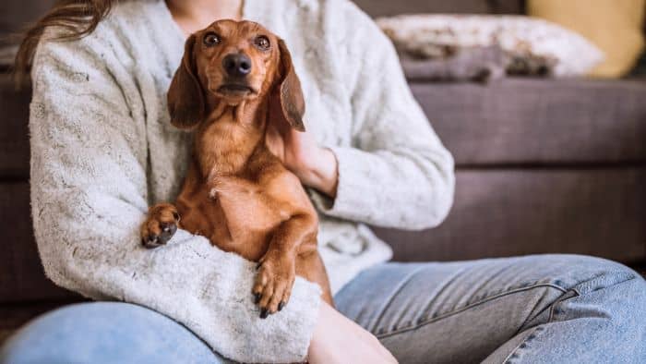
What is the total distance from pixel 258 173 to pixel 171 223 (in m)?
0.19

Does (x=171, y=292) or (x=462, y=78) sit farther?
(x=462, y=78)

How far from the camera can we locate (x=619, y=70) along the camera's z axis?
216 cm

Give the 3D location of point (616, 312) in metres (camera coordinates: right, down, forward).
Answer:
(0.39, 0.17, 0.79)

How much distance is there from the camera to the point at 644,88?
1731 mm

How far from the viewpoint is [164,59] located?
3.36 ft

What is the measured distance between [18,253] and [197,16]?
2.54 ft

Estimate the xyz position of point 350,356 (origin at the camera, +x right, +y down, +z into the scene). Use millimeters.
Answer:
(36, 232, 793)

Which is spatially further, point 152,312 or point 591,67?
point 591,67

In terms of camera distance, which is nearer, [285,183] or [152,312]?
[152,312]

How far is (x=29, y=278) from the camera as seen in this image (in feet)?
4.81

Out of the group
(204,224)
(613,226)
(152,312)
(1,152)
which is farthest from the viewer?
(613,226)

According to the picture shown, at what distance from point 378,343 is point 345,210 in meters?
0.27

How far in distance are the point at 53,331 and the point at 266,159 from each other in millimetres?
464

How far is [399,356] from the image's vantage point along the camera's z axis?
3.11ft

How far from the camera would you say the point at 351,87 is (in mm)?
1147

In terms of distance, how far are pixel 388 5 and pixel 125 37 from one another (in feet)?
5.13

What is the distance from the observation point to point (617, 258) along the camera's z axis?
5.98ft

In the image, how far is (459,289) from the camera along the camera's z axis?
97 cm

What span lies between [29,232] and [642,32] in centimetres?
221

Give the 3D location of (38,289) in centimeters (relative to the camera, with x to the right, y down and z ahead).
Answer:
(-71, 27, 148)

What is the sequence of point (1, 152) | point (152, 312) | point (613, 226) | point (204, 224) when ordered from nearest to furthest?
point (152, 312) → point (204, 224) → point (1, 152) → point (613, 226)

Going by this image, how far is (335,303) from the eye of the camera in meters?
1.06
